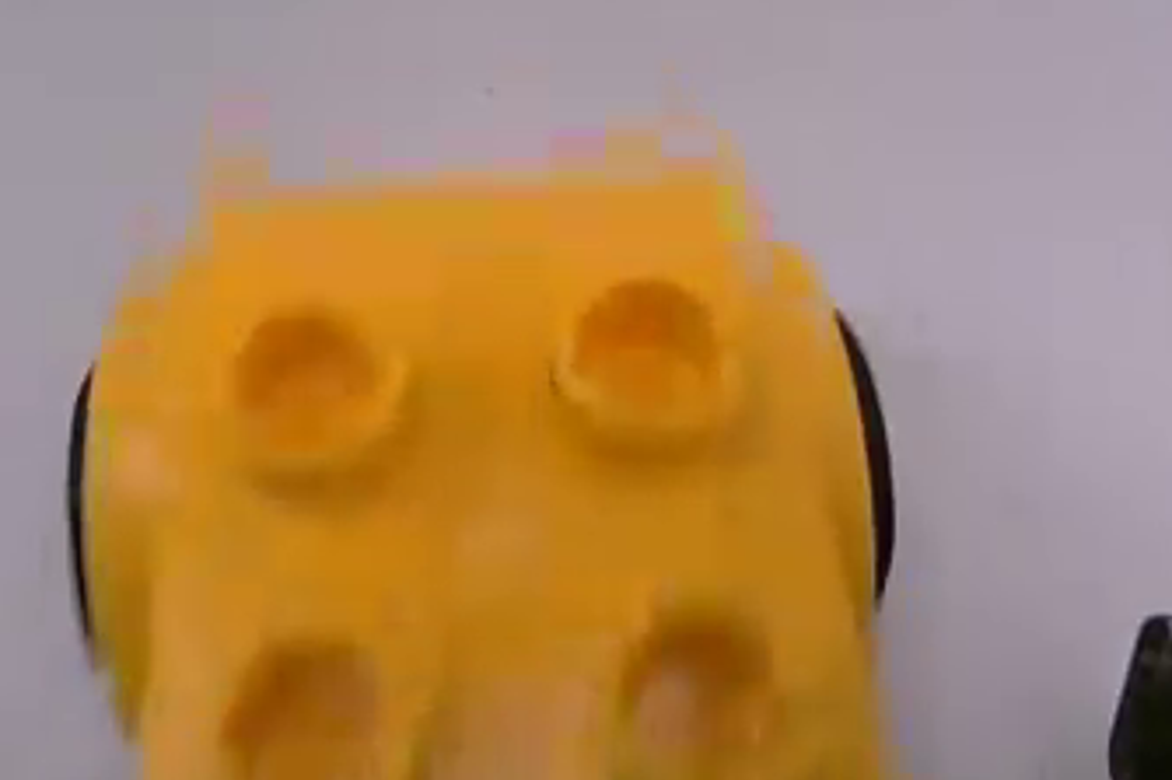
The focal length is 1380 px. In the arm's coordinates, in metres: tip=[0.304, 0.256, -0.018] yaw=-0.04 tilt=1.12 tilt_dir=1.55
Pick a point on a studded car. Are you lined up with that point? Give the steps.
Studded car: at (488, 571)
Spot straight below the gripper: (451, 704)
Gap right in the picture: about 0.003 m
Gap up in the picture: about -0.003 m
Picture right, in the arm's axes = (cos(yaw), sin(yaw)) = (cos(-0.04), sin(-0.04)) = (0.999, -0.040)
Picture up, in the arm's axes = (-sin(yaw), cos(yaw)) = (0.040, 0.999)
Move = gap right * picture right + gap up * picture up = 0.003 * (0.999, -0.040) + (-0.003) * (0.040, 0.999) = (0.003, -0.003) m
Goal = tip + move = (0.304, 0.256) + (0.003, -0.003) = (0.307, 0.253) m
Length of the move = sqrt(0.003^2 + (-0.003)^2) = 0.004 m
Lined up (within 0.02 m)? 0.004 < 0.02, so yes
